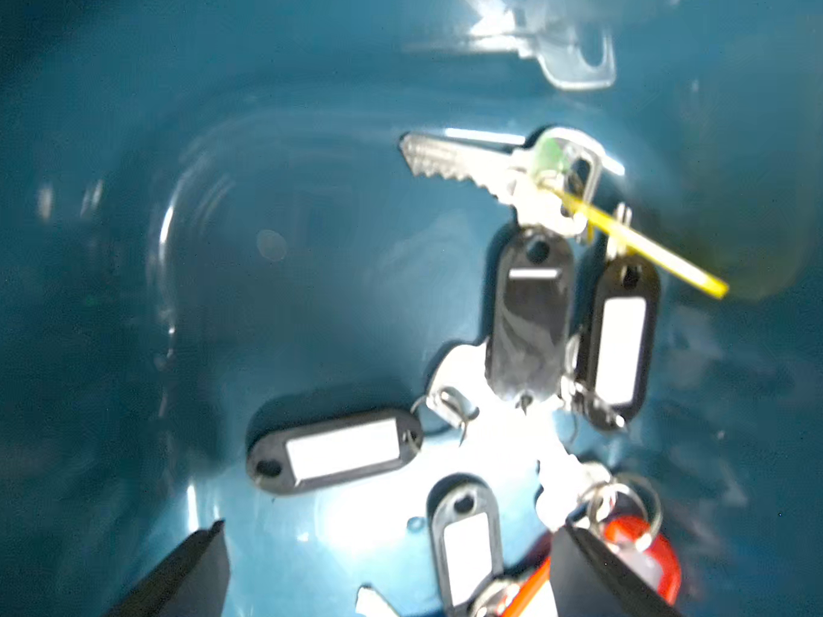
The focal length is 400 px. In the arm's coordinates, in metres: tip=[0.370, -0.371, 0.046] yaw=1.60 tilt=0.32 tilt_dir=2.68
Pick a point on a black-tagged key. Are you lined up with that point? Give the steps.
Black-tagged key: pixel (353, 447)
Spot straight below the gripper: (366, 490)
Error right in the image ≈ -0.004 m
Error up in the image ≈ 0.015 m
Image right, in the arm's axes = (cos(yaw), sin(yaw)) = (cos(1.60), sin(1.60)) = (-0.029, 1.000)
Image up, in the arm's axes = (-sin(yaw), cos(yaw)) = (-1.000, -0.029)
Move = error right · image right + error up · image up = -0.004 · (-0.029, 1.000) + 0.015 · (-1.000, -0.029) = (-0.015, -0.004) m
New position = tip + move = (0.370, -0.371) + (-0.015, -0.004) = (0.355, -0.375) m
Distance to move = √((-0.015)² + (-0.004)²) = 0.016 m
Lined up (within 0.02 m)? 0.016 < 0.02, so yes
